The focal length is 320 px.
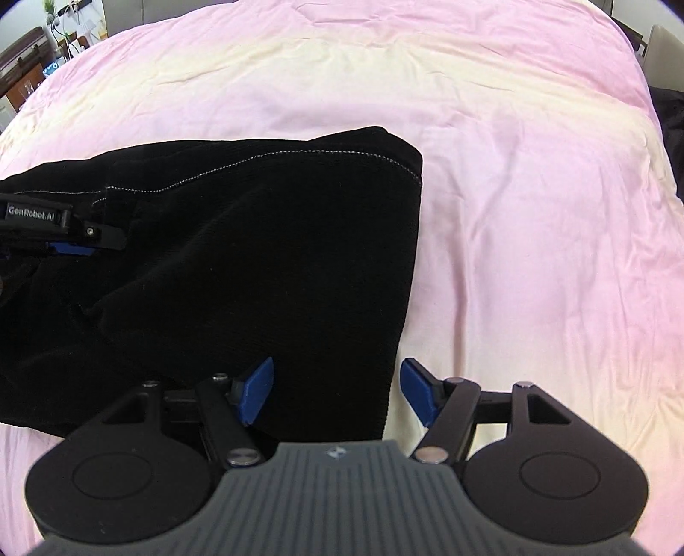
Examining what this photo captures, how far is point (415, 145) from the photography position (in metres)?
0.266

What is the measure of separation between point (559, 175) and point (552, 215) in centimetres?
6.2

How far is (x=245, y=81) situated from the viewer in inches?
13.40

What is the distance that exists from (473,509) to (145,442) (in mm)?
66

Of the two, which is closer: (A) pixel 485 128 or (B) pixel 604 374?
(B) pixel 604 374

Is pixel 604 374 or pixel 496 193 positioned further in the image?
pixel 496 193

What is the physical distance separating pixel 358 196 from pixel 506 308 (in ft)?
0.411

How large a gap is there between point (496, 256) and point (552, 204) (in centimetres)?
9.2

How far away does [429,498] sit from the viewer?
0.043m

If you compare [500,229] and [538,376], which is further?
[500,229]

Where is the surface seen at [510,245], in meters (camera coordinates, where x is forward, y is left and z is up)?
(0.214, -0.129, 0.034)

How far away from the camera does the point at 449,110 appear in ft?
0.957

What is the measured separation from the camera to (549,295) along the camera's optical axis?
19.5 cm

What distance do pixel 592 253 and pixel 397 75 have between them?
0.302 meters

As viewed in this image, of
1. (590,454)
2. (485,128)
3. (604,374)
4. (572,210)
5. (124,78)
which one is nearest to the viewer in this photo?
(590,454)

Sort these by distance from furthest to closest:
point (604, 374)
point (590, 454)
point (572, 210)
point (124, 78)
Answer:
1. point (124, 78)
2. point (572, 210)
3. point (604, 374)
4. point (590, 454)

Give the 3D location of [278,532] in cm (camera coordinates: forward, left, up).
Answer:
(3.7, 0.9, -3.6)

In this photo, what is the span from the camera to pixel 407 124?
0.920ft

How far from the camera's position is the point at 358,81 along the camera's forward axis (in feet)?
1.055

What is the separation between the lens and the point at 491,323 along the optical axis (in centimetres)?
19.2

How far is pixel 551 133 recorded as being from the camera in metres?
0.268

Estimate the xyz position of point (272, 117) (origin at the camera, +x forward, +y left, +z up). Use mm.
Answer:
(296, 73, 185)

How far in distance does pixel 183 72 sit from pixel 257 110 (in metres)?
0.245
